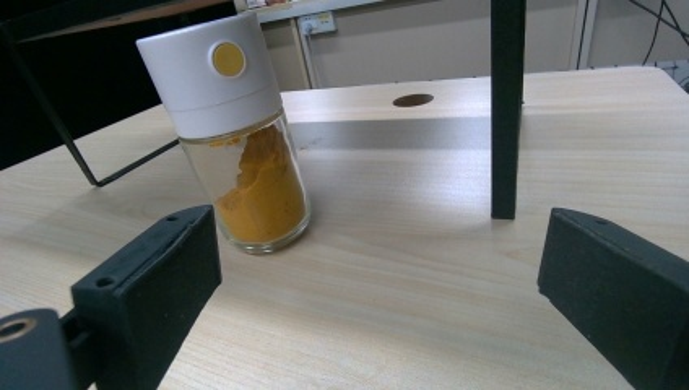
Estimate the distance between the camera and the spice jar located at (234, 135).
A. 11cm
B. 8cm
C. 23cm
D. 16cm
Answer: D.
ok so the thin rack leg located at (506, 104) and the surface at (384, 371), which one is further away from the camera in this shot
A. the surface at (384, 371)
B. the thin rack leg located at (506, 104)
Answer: B.
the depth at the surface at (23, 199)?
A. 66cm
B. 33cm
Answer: B.
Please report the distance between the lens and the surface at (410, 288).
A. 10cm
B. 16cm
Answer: B.
